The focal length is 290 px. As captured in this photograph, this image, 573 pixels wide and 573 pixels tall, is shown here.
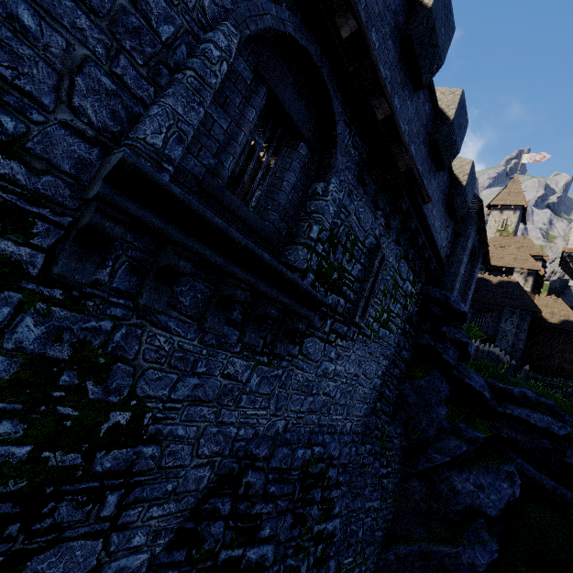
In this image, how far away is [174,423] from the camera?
4367 millimetres

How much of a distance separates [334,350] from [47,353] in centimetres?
588

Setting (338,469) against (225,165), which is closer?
(225,165)

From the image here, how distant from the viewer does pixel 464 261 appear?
15194mm

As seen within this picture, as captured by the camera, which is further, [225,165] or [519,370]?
[519,370]

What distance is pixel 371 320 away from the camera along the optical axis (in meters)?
8.86

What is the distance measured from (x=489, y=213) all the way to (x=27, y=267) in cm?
4694

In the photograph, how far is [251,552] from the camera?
5.58 meters

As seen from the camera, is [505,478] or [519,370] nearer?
[505,478]

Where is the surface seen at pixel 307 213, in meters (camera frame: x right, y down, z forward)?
(0.43, -1.52, 6.06)

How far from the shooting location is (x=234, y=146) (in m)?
4.70

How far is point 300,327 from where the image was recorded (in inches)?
219

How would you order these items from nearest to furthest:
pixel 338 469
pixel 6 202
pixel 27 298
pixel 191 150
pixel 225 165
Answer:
pixel 6 202 < pixel 27 298 < pixel 191 150 < pixel 225 165 < pixel 338 469

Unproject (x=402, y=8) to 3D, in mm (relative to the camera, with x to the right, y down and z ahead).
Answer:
(2501, -5981, 6339)

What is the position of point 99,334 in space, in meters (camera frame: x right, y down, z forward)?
(-2.18, 0.56, 3.41)

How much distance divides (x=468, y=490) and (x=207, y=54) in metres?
15.7

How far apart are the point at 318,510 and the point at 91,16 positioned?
977 centimetres

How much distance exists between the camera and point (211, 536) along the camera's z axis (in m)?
5.09

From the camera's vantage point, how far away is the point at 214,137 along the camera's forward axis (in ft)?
14.7

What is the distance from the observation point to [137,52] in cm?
321

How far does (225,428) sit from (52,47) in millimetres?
5436

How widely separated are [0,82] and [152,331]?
279cm

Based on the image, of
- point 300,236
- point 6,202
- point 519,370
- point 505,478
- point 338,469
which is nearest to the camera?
point 6,202
